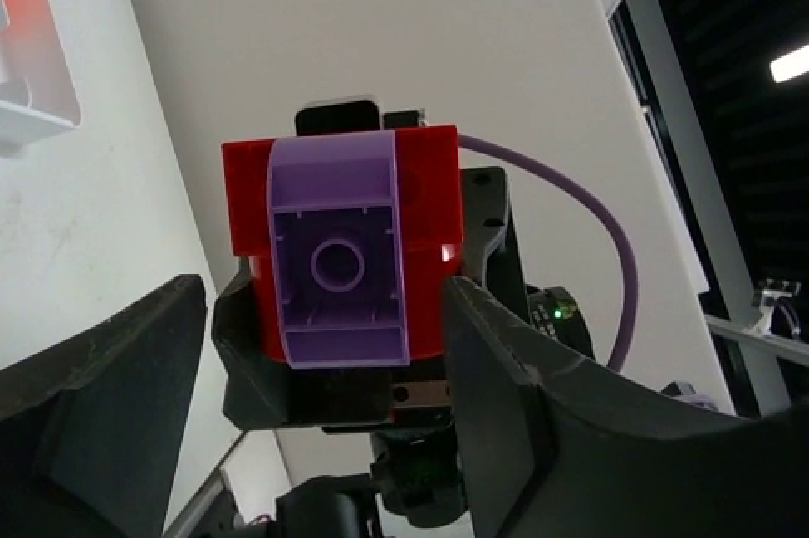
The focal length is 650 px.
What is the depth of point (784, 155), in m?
3.003
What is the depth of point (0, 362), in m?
0.353
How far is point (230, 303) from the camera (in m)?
0.189
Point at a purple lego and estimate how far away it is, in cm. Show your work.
Position in the image: (331, 183)
Edge pixels: (329, 136), (344, 366)
Size in pixels = sqrt((344 - 329)**2 + (366 - 136)**2) = 230 px
Physical size ~ 6.0 cm
Depth = focal length * physical size / size in pixels = 650 * 6.0 / 230 = 17.0 cm
